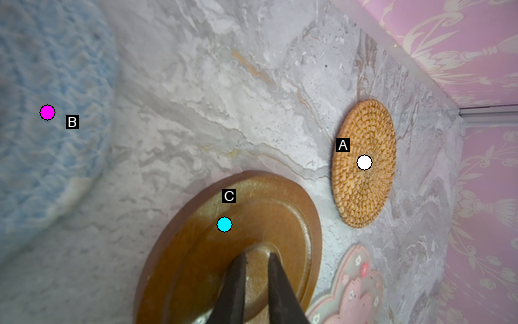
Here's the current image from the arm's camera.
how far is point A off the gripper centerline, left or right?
Right: 9.6 cm.
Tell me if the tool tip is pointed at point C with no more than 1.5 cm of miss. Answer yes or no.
No.
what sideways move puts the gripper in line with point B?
Left: 6.0 cm.
